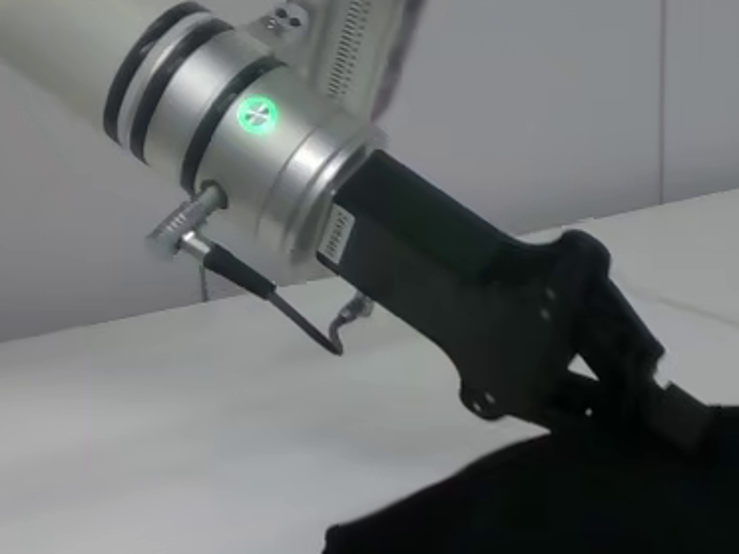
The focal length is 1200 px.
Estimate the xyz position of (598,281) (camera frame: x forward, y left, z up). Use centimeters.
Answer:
(40.1, -7.6, -0.2)

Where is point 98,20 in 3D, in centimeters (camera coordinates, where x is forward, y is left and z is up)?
(43.2, 9.6, 9.1)

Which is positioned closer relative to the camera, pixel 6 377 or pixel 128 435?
pixel 128 435

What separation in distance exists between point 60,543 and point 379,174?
0.20 meters

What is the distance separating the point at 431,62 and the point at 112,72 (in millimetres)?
494

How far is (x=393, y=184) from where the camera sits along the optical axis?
1.404ft

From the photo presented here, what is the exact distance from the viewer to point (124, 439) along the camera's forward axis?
58.2 centimetres

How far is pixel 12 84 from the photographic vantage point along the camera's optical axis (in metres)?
0.78

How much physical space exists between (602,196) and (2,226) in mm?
470

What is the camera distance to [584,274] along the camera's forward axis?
39.6 cm

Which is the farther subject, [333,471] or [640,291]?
[640,291]

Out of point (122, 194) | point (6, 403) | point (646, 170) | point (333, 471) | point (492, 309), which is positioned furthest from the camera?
point (646, 170)

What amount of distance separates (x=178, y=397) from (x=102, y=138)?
252 mm

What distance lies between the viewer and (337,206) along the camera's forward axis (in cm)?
42.7

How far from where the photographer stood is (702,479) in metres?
0.45

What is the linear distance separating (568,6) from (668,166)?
0.535 feet

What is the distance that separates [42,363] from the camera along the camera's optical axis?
0.71 metres

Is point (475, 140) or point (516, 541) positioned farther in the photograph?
point (475, 140)

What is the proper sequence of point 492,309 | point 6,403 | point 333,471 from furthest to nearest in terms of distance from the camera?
point 6,403
point 333,471
point 492,309

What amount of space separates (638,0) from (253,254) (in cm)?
36.3

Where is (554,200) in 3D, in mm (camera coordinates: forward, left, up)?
(967, -148, 61)

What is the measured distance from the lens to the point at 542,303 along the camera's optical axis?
39.4cm

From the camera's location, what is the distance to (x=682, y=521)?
1.391ft
